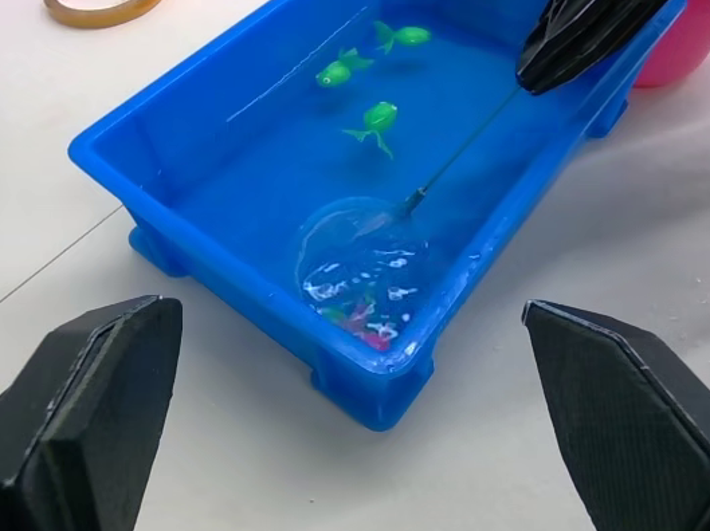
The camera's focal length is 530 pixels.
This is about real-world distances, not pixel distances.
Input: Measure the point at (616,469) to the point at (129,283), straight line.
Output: Straight line: 251mm.
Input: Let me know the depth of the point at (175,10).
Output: 413mm or so.
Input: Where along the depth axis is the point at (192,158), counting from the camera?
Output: 283mm or so.
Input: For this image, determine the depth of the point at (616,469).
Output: It's 70mm away.
